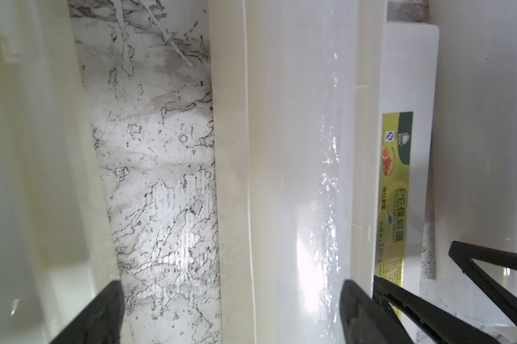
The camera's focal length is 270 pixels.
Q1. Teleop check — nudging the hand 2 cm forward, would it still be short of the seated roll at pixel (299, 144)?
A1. yes

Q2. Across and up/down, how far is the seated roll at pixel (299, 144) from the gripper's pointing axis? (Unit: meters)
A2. 0.03 m right and 0.03 m up

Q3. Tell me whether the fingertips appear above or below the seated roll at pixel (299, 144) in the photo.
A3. below

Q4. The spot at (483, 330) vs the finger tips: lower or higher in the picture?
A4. lower

